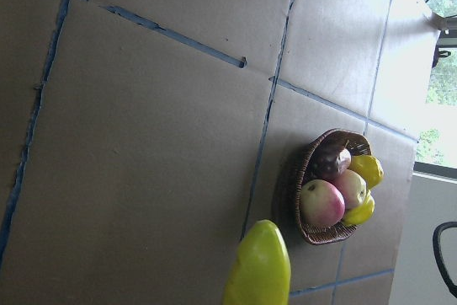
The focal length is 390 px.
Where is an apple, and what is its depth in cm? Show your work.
Location: (321, 200)
Endpoints: (322, 180), (322, 227)
Apparent size = 227 − 180 = 47 px
True size ≈ 8.2 cm
Distance from the camera = focal length × true size / apparent size = 390 × 8.2 / 47 = 68.0 cm
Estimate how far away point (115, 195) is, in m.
0.481
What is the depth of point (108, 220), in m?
0.477
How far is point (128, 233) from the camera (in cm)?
49.9
